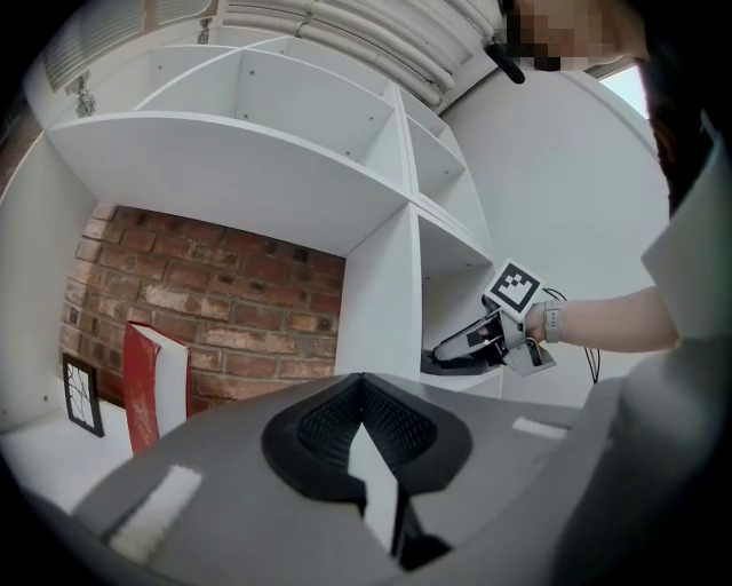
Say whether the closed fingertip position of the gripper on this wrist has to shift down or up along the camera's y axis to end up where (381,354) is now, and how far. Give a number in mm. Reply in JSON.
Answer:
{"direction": "down", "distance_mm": 32}

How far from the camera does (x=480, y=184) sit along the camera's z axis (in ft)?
2.315

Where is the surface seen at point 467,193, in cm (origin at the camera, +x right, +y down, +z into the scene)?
(31.2, -29.3, 43.5)

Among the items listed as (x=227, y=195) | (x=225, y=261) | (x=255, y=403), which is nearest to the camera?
(x=255, y=403)

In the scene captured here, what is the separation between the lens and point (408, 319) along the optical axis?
19.2 centimetres

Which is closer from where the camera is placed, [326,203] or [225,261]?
[326,203]

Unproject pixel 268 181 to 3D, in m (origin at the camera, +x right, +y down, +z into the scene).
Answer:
(-0.133, -0.153, 0.199)

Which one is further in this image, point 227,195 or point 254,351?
point 254,351

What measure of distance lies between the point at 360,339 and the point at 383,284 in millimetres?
101

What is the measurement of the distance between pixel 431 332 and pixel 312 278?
367 mm

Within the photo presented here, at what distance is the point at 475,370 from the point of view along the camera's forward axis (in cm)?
23.3

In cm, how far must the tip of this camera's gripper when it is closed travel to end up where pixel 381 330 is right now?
12.7

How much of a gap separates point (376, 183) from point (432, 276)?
1.071 feet

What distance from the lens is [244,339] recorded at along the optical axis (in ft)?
1.119

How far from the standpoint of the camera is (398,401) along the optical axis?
7.2 cm

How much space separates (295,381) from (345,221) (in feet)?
1.248

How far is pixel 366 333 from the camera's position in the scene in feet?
0.883

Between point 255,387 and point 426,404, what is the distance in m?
0.421

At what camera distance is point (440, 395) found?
7.2cm

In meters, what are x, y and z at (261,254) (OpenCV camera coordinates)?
(-0.256, -0.092, 0.391)

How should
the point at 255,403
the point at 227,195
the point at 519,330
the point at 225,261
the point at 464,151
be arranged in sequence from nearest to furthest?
1. the point at 255,403
2. the point at 519,330
3. the point at 227,195
4. the point at 225,261
5. the point at 464,151

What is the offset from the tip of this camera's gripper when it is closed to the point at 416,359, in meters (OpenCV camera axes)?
(0.051, 0.023, 0.069)

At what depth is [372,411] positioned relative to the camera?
9.2cm

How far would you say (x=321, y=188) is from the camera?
0.216 metres

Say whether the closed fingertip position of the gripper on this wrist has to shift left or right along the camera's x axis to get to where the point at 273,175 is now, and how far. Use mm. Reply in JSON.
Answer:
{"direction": "left", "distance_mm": 128}

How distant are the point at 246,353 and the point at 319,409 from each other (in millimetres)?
379

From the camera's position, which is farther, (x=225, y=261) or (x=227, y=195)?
(x=225, y=261)
